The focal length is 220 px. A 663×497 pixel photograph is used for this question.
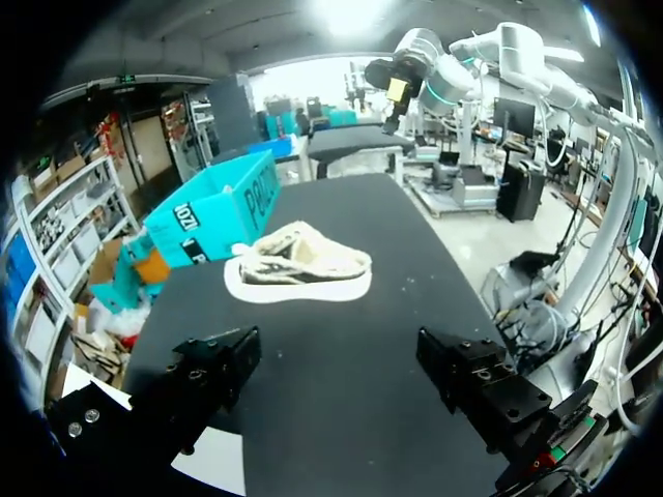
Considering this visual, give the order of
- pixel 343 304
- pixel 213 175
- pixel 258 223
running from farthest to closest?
pixel 213 175
pixel 258 223
pixel 343 304

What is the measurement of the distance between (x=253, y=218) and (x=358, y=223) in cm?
25.0

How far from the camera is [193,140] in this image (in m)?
2.479

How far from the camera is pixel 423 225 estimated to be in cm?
48.5

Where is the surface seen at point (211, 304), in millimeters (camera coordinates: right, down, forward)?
(-243, 98, 366)

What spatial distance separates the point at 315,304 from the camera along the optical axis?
1.132ft

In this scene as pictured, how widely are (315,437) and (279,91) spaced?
17.583 ft

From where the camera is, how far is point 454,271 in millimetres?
359

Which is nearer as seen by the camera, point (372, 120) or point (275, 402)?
point (275, 402)

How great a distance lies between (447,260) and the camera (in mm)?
383

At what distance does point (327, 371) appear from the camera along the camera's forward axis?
0.255m

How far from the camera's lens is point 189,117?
2258mm

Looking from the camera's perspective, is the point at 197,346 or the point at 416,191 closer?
the point at 197,346

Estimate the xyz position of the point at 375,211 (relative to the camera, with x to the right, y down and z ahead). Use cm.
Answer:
(9.7, -11.0, 55.3)

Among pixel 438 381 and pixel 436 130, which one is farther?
pixel 436 130

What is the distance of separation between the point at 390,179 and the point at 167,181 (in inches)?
130.90

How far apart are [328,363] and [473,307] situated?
238 millimetres

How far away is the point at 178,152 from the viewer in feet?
8.036

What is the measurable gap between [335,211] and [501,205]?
203.8 cm

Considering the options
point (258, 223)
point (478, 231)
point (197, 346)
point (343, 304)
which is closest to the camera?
point (197, 346)

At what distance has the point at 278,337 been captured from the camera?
304 mm

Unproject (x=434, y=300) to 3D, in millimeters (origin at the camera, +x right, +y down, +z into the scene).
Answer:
(153, 74, 318)

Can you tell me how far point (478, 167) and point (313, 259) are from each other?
2.002 m
